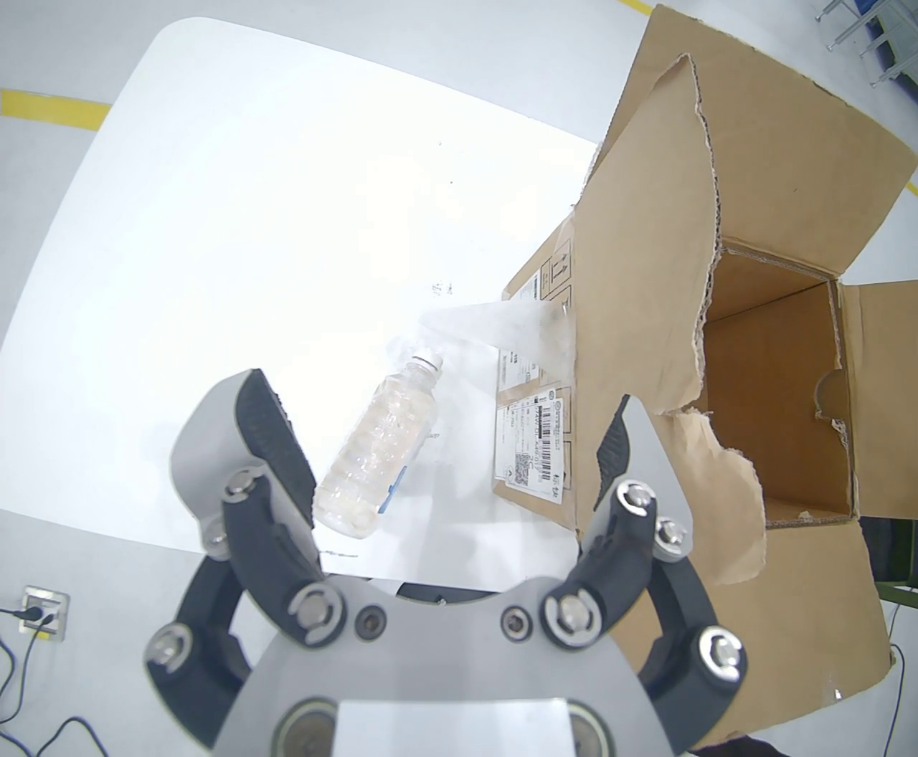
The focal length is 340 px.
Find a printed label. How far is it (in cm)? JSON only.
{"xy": [531, 426], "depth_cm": 28.4}
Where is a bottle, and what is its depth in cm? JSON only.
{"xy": [368, 469], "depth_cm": 31.1}
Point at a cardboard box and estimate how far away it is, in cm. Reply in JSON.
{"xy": [728, 340], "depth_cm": 38.0}
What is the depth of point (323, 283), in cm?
36.4
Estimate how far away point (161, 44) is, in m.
0.36
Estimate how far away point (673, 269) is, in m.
0.13
